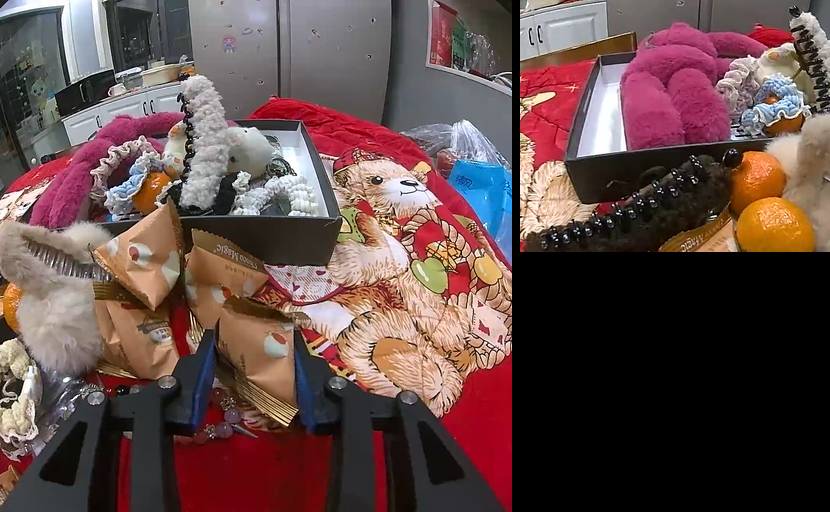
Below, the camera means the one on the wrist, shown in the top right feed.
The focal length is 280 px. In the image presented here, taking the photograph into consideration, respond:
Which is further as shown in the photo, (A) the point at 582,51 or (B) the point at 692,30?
(A) the point at 582,51

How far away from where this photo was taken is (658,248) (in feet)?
0.454

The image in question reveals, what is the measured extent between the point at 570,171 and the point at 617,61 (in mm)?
210

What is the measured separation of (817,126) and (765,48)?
211mm

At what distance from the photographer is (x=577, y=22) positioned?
1493mm

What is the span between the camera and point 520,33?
1453 mm

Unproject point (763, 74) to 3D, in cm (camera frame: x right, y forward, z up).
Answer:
(8.6, 27.2, 5.5)

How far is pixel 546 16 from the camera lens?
1.444m

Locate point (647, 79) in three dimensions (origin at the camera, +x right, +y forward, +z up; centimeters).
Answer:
(-2.2, 22.3, 3.8)

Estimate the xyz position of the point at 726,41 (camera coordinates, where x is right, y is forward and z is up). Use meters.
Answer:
(0.051, 0.288, 0.091)

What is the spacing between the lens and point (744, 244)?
0.114m

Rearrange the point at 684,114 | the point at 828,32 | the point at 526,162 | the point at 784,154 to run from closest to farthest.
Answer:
1. the point at 784,154
2. the point at 684,114
3. the point at 526,162
4. the point at 828,32

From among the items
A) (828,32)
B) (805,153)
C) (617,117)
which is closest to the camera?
(805,153)

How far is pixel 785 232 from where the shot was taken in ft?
0.357

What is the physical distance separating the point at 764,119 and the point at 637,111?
0.315ft

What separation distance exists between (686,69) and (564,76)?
0.810 ft

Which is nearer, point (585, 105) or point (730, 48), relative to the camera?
point (585, 105)

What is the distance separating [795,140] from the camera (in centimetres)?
16.5

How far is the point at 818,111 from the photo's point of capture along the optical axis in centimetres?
22.9

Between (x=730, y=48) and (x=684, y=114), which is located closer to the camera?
(x=684, y=114)

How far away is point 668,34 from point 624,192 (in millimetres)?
164

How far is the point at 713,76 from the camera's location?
9.48 inches

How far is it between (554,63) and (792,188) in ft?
1.752
